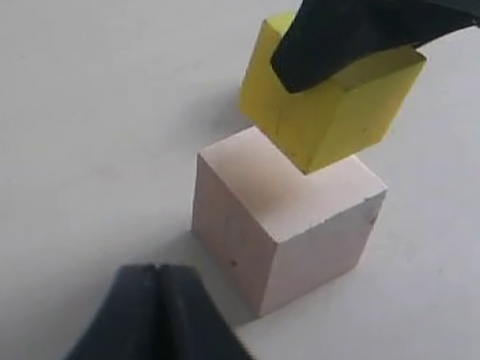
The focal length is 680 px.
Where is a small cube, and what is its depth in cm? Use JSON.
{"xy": [285, 230], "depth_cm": 37.1}
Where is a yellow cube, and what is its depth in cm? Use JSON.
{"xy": [321, 123], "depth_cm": 32.7}
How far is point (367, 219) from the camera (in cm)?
40.7
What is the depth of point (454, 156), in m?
0.522
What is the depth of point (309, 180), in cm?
39.6
